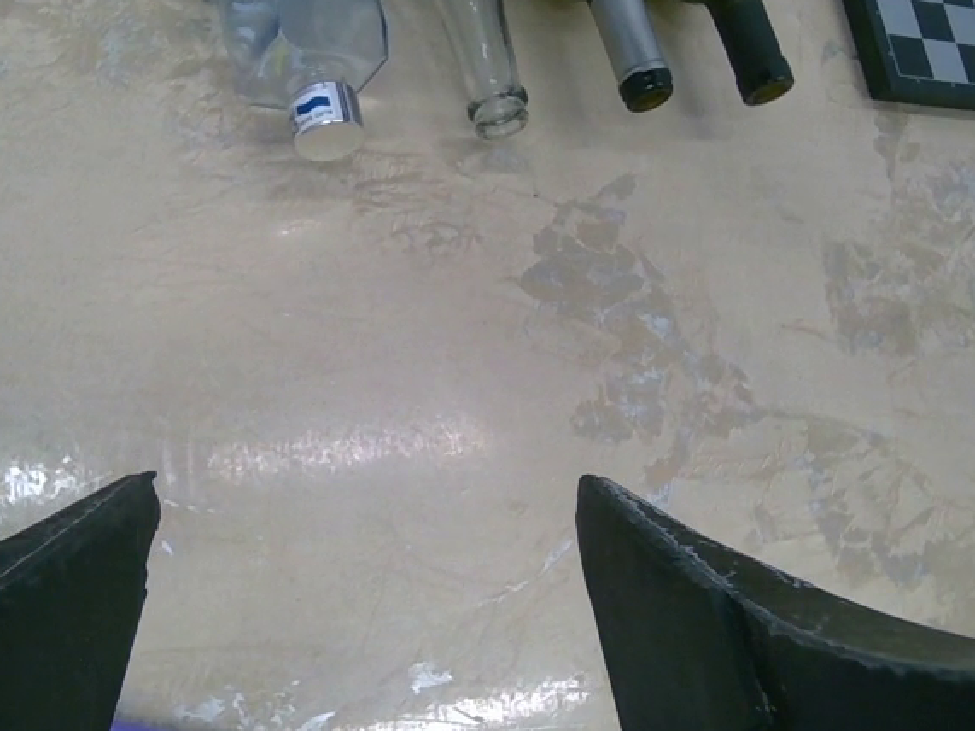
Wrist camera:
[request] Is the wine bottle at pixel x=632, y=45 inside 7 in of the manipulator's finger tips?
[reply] Nope.
